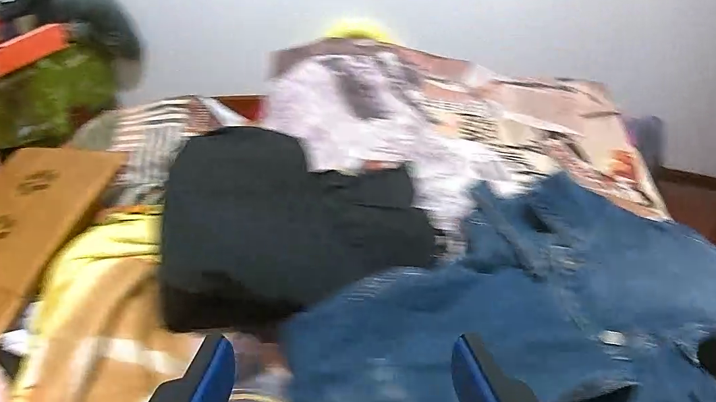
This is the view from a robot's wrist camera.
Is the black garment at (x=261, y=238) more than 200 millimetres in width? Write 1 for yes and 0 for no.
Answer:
1
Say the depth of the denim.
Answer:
314 millimetres or so.
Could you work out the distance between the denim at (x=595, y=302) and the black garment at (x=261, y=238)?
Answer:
About 303 millimetres.
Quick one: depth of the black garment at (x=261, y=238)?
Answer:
The camera is 363 millimetres from the black garment at (x=261, y=238).
